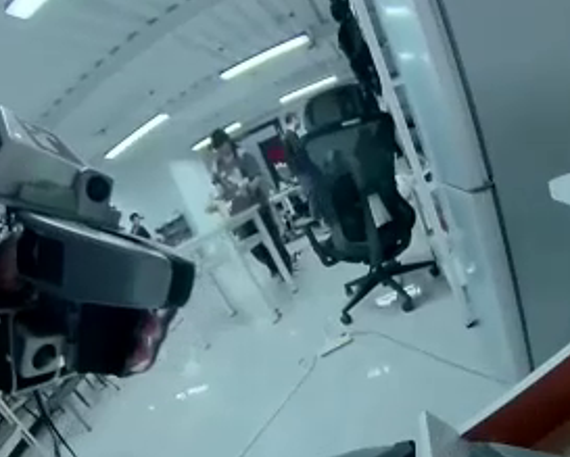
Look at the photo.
Question: Guess how far the spot at (239,309) is from the lens.
Answer: About 287 cm.

Question: Tell me the distance between the camera and the spot at (193,46).
Answer: About 361 cm.

Question: Is the gap between the camera and the spot at (412,426) smaller than 200 cm? Answer yes or no.
Answer: Yes.

Question: distance from camera to the spot at (435,197)?
Answer: About 108 cm.

Question: Report the point-to-point distance between the spot at (155,176) and the spot at (441,368).
Answer: About 465 cm.

